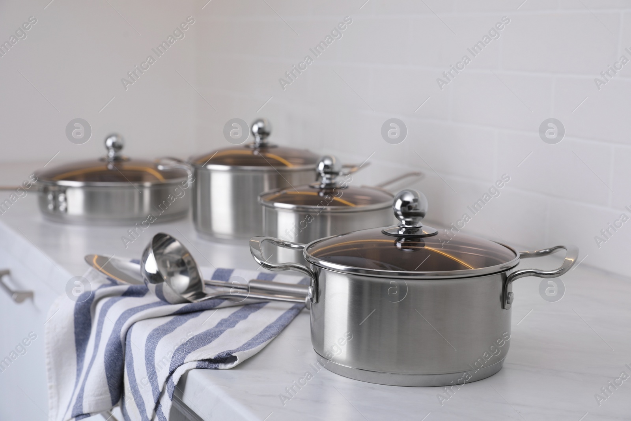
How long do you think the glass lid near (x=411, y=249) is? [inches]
My estimate is 7.4 inches.
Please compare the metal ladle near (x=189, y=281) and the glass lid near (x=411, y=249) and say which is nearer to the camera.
Going with the glass lid.
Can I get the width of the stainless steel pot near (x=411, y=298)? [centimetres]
I'd put it at 17.0 centimetres.
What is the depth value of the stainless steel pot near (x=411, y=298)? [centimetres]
I'd estimate 83.3 centimetres.
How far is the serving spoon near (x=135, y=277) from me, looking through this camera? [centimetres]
It's about 111.9 centimetres away.
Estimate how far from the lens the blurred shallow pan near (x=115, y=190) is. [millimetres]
Close to 1426 millimetres.
